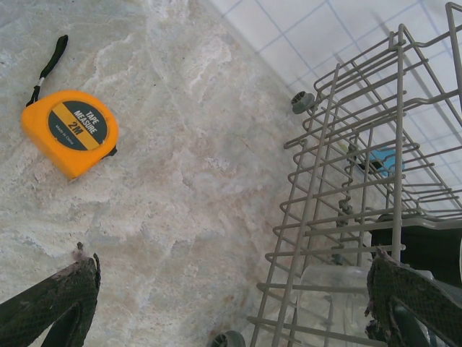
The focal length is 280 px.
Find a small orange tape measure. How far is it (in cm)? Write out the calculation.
Pixel: (69, 124)
Edge pixels: (25, 132), (90, 94)
Apparent size = sqrt((90 - 25)^2 + (132 - 94)^2) = 75 px
Actual size ≈ 5.4 cm
Depth = focal length * actual size / apparent size = 280 * 5.4 / 75 = 20.2 cm
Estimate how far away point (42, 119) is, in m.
0.20
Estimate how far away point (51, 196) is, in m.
0.21
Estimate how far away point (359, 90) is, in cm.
41.7
